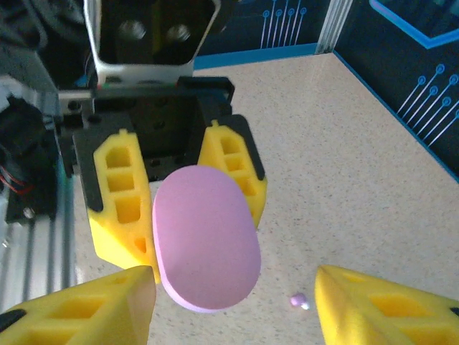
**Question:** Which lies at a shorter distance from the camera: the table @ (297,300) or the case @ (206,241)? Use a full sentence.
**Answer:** Between the table @ (297,300) and the case @ (206,241), the one closer to the camera is the case.

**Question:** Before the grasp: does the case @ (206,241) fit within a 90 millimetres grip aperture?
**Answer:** Yes

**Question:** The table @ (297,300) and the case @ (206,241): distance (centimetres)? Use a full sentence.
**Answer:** A straight line from the table @ (297,300) to the case @ (206,241) would be 33.3 centimetres long.

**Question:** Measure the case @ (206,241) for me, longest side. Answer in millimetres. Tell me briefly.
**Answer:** The maximum extent of the case @ (206,241) is roughly 58 millimetres.

